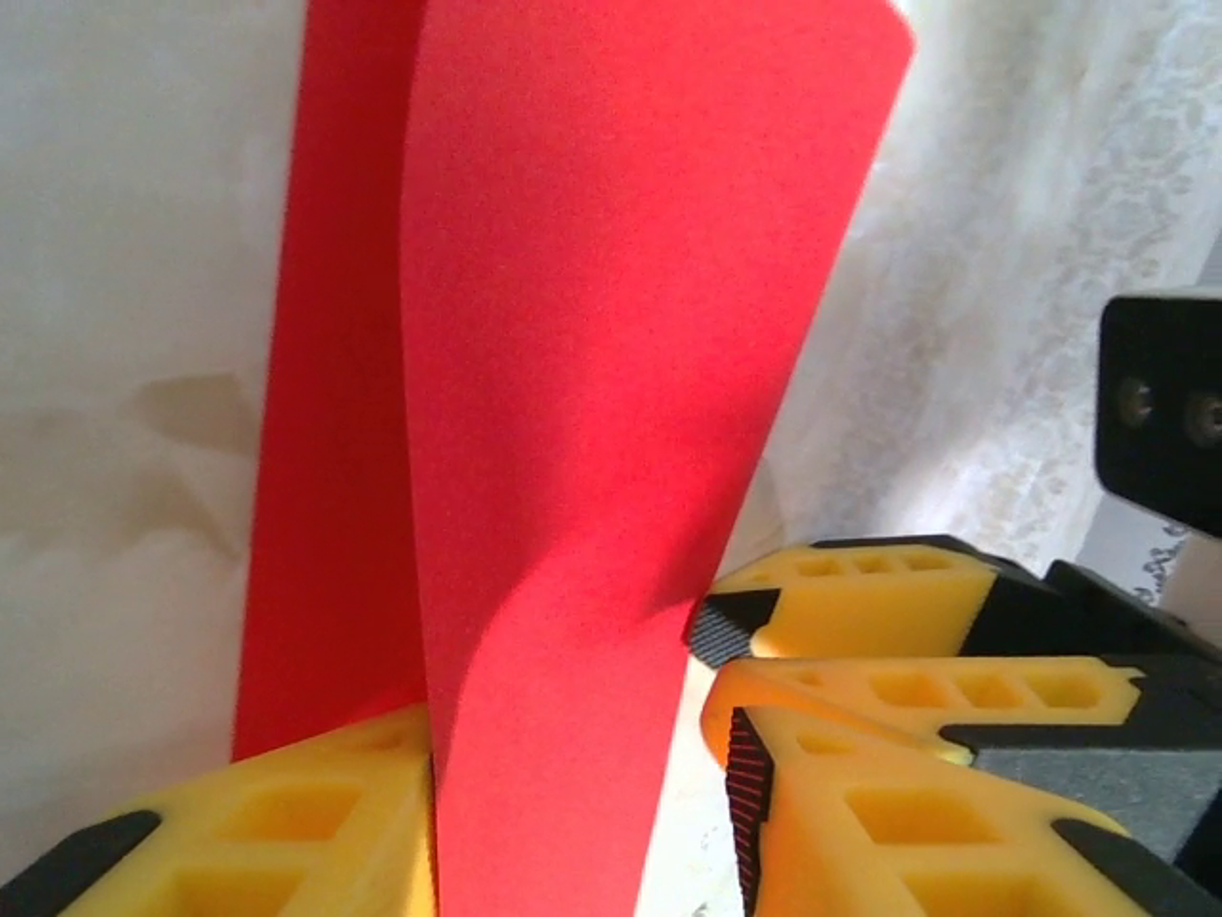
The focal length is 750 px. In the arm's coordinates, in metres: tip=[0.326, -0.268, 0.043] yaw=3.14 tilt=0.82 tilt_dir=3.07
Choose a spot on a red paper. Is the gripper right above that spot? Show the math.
Red paper: at (634, 172)
Going straight down, the gripper lands at: (482, 647)
Gap right in the image: about 0.030 m
Gap up in the image: about 0.062 m
Image right, in the arm's axes = (cos(yaw), sin(yaw)) = (cos(3.14), sin(3.14)) = (-1.000, 0.002)
Image up, in the arm's axes = (-sin(yaw), cos(yaw)) = (-0.002, -1.000)
Move = gap right * image right + gap up * image up = 0.030 * (-1.000, 0.002) + 0.062 * (-0.002, -1.000) = (-0.030, -0.062) m
Target = tip + move = (0.326, -0.268) + (-0.030, -0.062) = (0.296, -0.330) m
Distance to move = sqrt((-0.030)^2 + (-0.062)^2) = 0.069 m
Lined up (within 0.02 m)? 0.069 >= 0.02, so no
